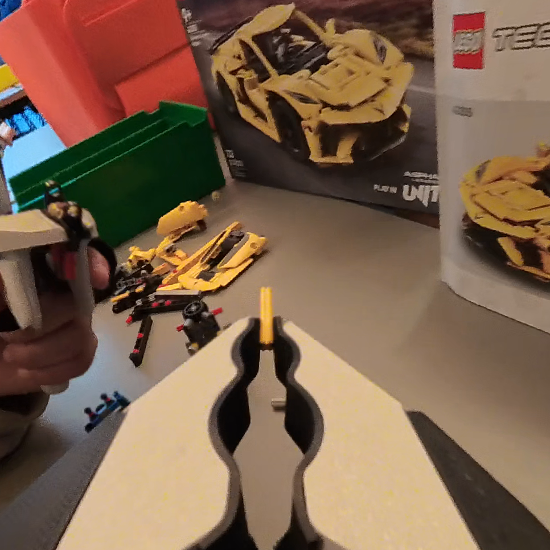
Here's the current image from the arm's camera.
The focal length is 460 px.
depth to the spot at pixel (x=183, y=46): 34 inches
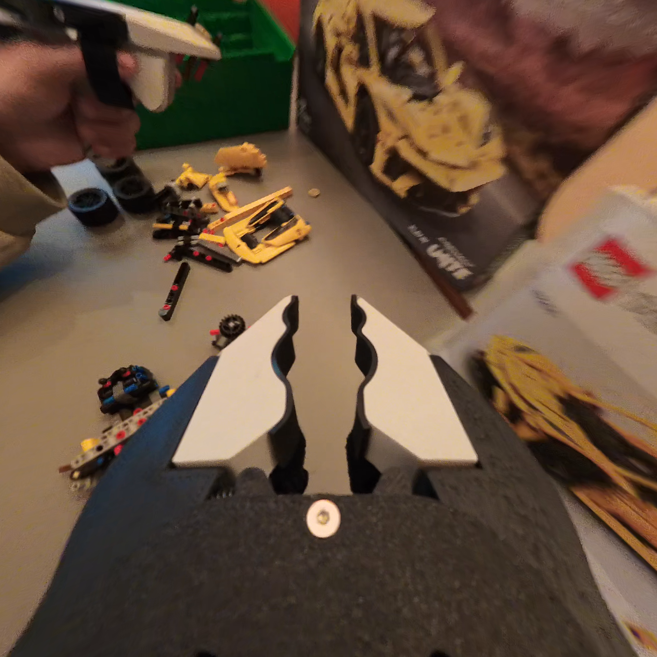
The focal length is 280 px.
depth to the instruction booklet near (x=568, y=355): 7 inches
